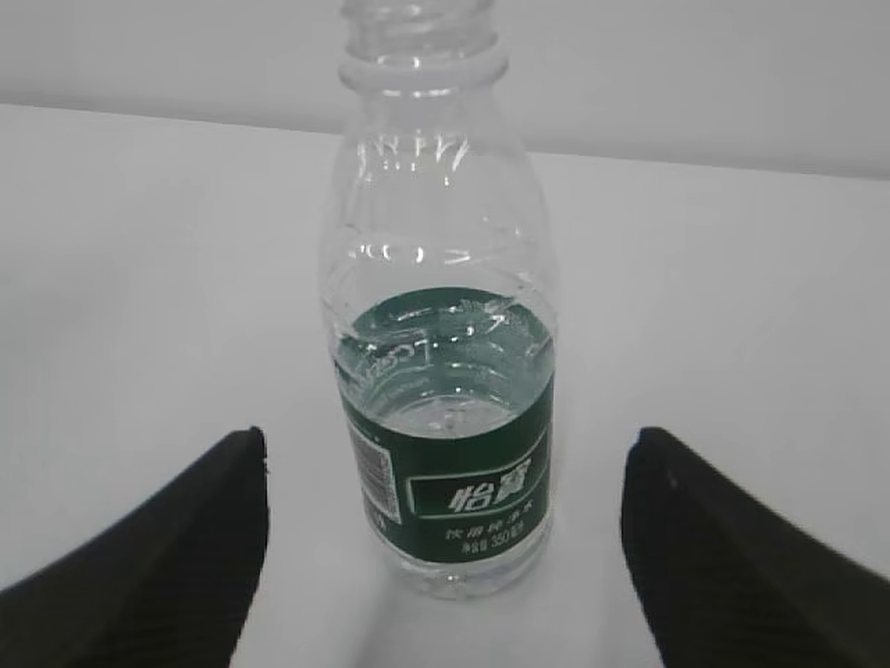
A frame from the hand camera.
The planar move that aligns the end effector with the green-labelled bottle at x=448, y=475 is 2 mm to the right and 36 mm down.
